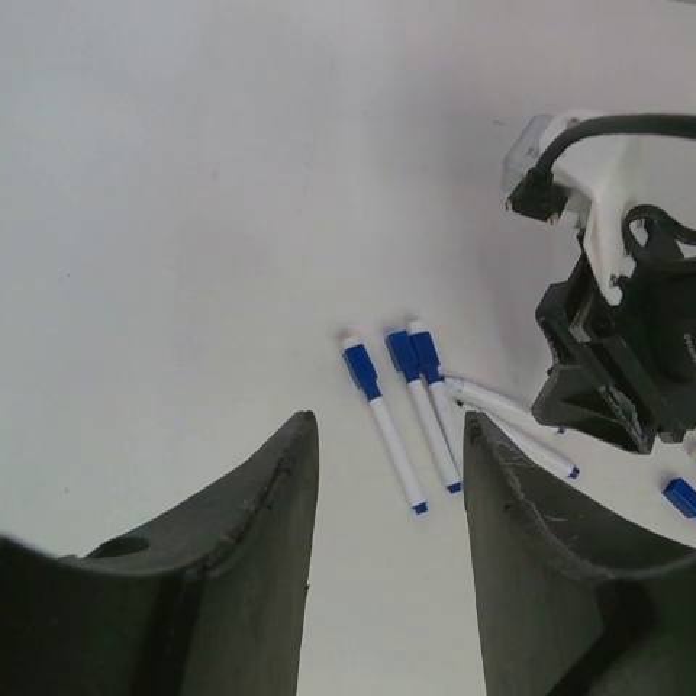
> What's the fingertip-to-target distance if the target is the blue pen cap at 396,341?
0.242 metres
> Do I correct left or right to get aligned with the white pen at 357,358?
Left
> What forward advance puts the fingertips level with the white pen at 357,358?
0.156 metres
